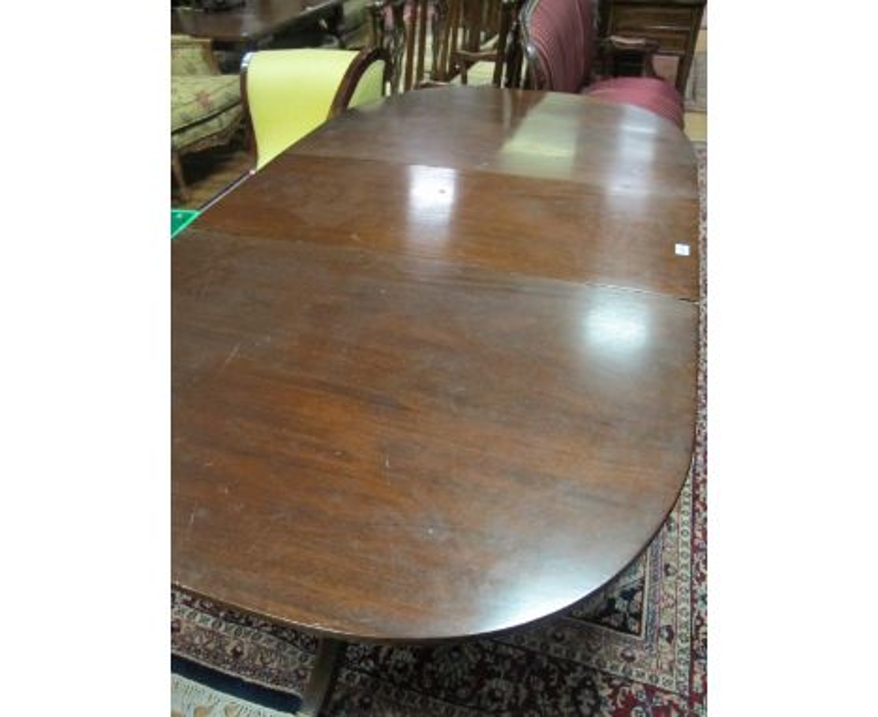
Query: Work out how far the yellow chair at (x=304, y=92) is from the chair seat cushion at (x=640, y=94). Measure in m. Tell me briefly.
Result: About 1.63 metres apart.
